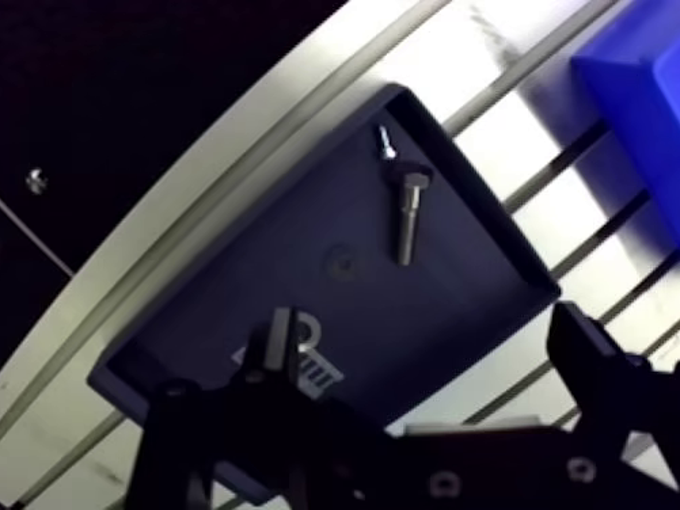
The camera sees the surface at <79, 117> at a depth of 44 in.
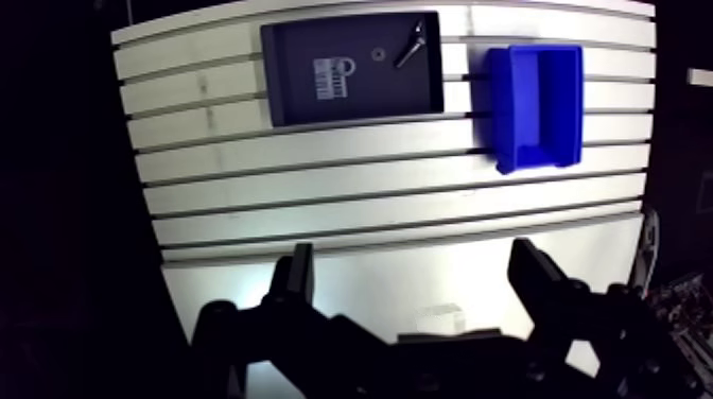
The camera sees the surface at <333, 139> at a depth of 20 in.
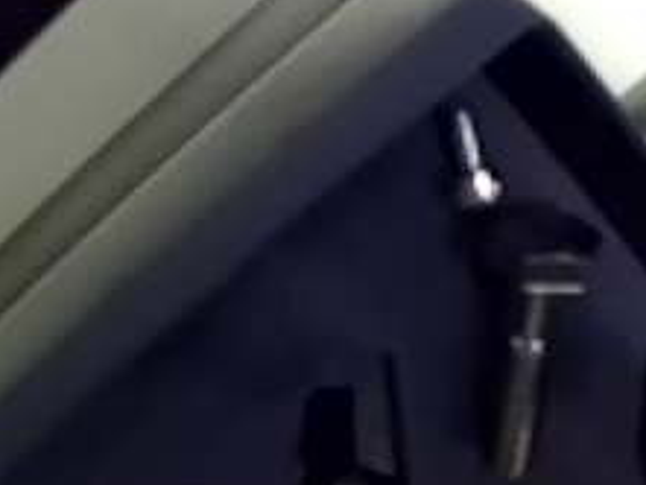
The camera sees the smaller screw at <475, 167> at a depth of 7 in.
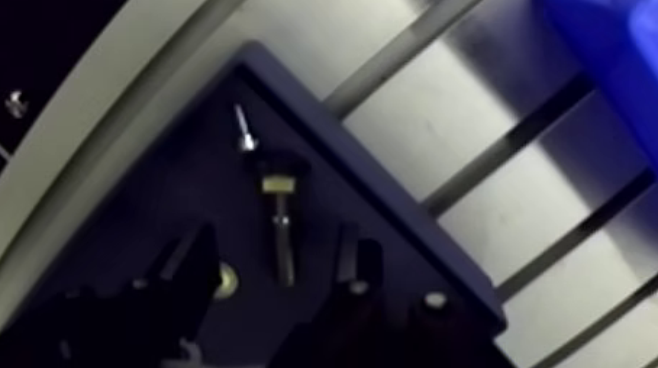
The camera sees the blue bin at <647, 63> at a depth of 4 in.
